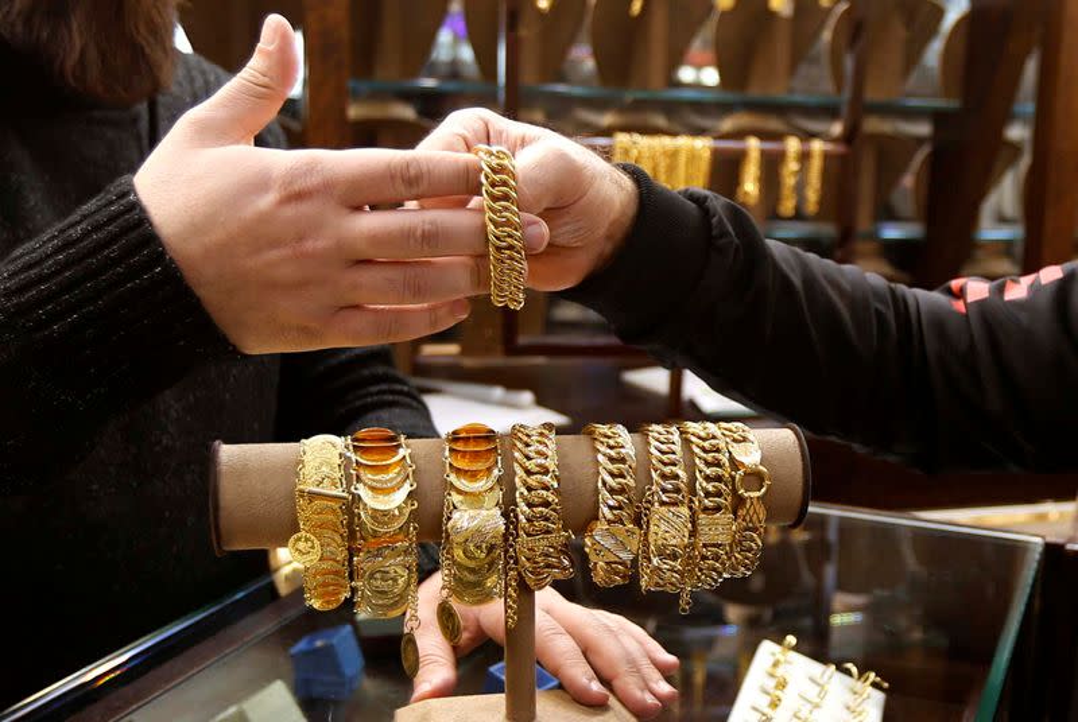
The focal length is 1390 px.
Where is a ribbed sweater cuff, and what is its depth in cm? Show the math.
Pixel: (648, 261)
Endpoints: (615, 330), (683, 197)
Apparent span = sqrt((683 - 615)^2 + (330 - 197)^2) = 149 px
Physical span: about 8.3 cm
Distance = focal length * physical span / apparent span = 1390 * 8.3 / 149 = 77.4 cm
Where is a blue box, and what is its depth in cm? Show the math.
Pixel: (328, 664)
Endpoints: (303, 698), (351, 627)
Apparent span = sqrt((351 - 303)^2 + (698 - 627)^2) = 86 px
Physical span: about 4.4 cm
Distance = focal length * physical span / apparent span = 1390 * 4.4 / 86 = 71.1 cm
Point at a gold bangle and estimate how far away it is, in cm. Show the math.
Pixel: (386, 535)
Endpoints: (375, 427), (410, 675)
Apparent span = sqrt((410 - 375)^2 + (675 - 427)^2) = 250 px
Physical span: about 11.2 cm
Distance = focal length * physical span / apparent span = 1390 * 11.2 / 250 = 62.3 cm
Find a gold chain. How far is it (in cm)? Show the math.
Pixel: (503, 226)
Endpoints: (493, 147), (512, 309)
Apparent span = sqrt((512 - 493)^2 + (309 - 147)^2) = 163 px
Physical span: about 7.3 cm
Distance = focal length * physical span / apparent span = 1390 * 7.3 / 163 = 62.3 cm
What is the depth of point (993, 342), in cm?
86.5
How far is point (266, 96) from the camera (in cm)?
60.7
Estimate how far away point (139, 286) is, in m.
0.626
